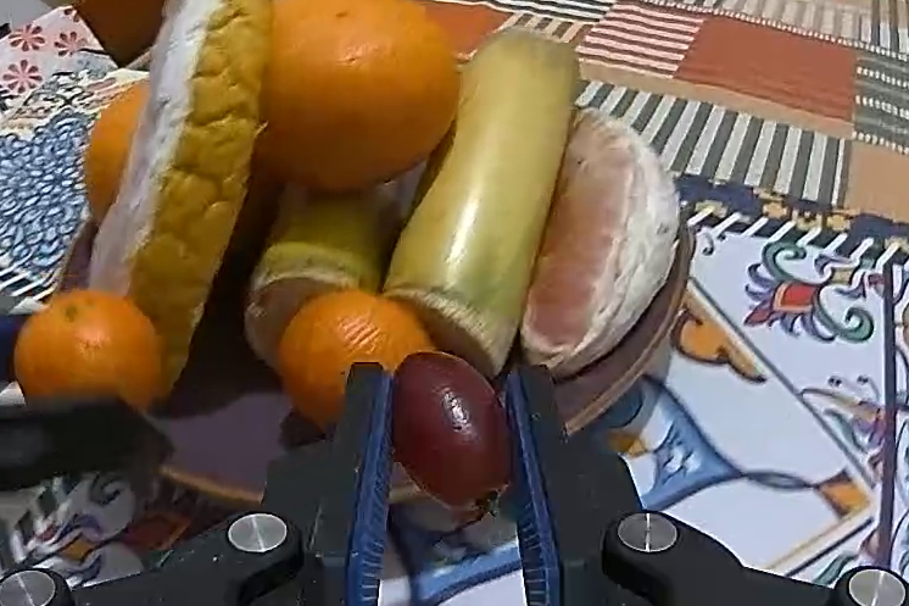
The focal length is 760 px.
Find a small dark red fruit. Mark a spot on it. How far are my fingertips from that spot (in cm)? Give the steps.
Where the fingertips would meet: at (444, 416), depth: about 12.9 cm
Small dark red fruit: at (451, 442), depth: about 10.9 cm
Ahead = object depth - fingertip depth = 10.9 - 12.9 = -2.0 cm
Right of the fingertips: about 0.1 cm
Down from the fingertips: about -0.2 cm
Distance = sqrt(ahead^2 + right^2 + down^2) = sqrt((-2.0)^2 + 0.1^2 + (-0.2)^2) = 2.0 cm
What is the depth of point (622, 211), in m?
0.194
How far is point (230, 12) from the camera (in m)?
0.170
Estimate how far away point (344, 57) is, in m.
0.181
